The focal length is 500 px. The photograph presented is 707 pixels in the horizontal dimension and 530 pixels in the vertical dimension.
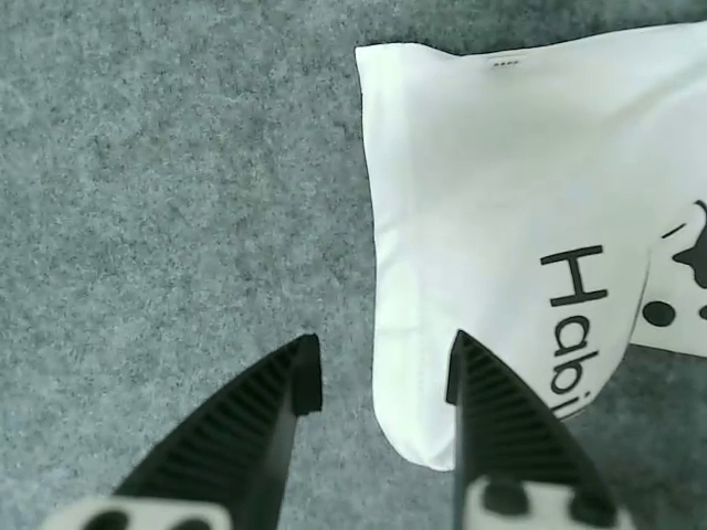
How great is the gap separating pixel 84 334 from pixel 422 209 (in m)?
0.166

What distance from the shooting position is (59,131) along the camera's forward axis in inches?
8.81

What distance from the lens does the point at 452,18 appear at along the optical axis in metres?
0.200

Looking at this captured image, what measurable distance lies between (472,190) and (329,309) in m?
0.079

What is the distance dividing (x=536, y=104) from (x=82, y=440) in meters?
0.254

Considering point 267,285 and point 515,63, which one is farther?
point 267,285

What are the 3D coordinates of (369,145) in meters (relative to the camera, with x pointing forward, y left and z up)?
(0.208, -0.007, 0.051)

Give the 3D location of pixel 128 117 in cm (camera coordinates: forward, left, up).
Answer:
(22.0, 9.8, 6.5)

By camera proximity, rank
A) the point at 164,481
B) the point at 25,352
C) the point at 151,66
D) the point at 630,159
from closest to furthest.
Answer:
1. the point at 164,481
2. the point at 630,159
3. the point at 151,66
4. the point at 25,352

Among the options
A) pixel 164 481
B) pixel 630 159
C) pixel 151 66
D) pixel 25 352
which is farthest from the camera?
pixel 25 352

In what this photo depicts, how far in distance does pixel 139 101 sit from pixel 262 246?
0.271 ft

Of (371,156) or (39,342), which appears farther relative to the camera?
(39,342)

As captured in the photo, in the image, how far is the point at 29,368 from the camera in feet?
0.785

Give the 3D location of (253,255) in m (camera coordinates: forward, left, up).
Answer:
(0.220, 0.043, 0.005)

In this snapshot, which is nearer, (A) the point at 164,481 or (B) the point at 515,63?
(A) the point at 164,481

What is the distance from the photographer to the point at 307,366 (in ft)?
0.395

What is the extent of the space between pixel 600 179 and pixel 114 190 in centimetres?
20.5

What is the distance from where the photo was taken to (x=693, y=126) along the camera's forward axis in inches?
7.60

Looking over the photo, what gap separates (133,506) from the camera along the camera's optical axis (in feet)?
0.241

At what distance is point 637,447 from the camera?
0.692 feet

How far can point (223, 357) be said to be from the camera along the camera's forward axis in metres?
0.227

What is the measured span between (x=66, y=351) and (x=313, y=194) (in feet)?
0.456

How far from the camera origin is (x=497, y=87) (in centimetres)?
19.9
